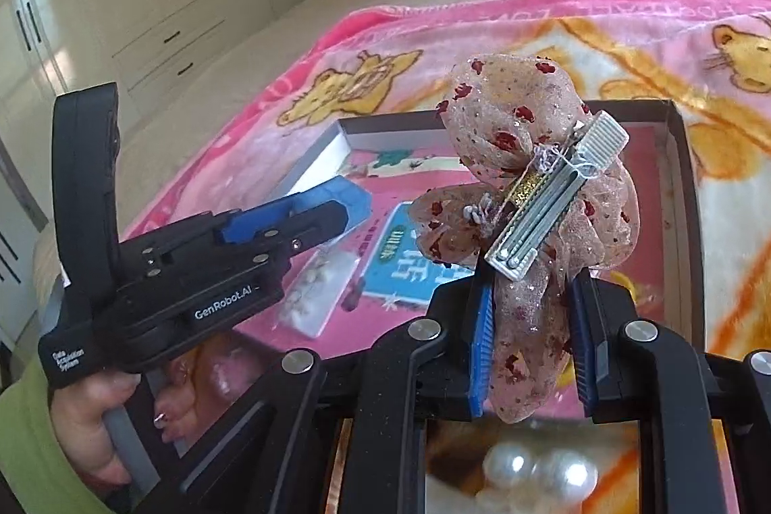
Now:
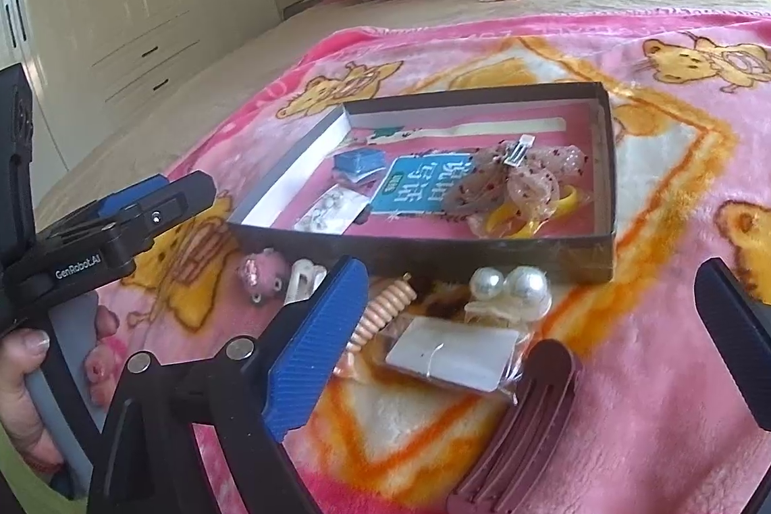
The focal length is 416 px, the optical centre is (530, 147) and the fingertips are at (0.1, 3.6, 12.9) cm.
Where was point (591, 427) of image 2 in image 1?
out of view
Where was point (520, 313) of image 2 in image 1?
[552, 508]
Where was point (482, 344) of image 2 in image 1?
out of view
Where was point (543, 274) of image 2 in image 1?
[585, 460]
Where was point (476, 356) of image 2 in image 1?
out of view
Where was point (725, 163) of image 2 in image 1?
out of view
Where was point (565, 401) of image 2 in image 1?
out of view
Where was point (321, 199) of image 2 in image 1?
[303, 269]
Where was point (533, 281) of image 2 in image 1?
[572, 472]
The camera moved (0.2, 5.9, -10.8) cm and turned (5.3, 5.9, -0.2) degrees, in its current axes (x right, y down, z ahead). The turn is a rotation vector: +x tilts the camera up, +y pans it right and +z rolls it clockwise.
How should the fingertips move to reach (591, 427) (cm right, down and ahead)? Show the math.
Same point in image 1: out of view, so can't triangulate
Estimated depth ≈ 16.5 cm
Right of the camera ≈ 2.9 cm
Down from the camera ≈ 13.4 cm
Offset = (right, down, depth) − fingertips = (2.9, 13.4, 16.5) − (0.1, 3.6, 12.9) = (2.8, 9.8, 3.6) cm
Between the fingers? no
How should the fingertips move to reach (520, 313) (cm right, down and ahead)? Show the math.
Same point in image 1: (552, 508)
Lens distortion: too large to triangulate
Estimated depth ≈ 20.9 cm
Right of the camera ≈ -0.6 cm
Down from the camera ≈ 8.8 cm
Offset = (right, down, depth) − fingertips = (-0.6, 8.8, 20.9) − (0.1, 3.6, 12.9) = (-0.7, 5.2, 8.0) cm
Between the fingers? no
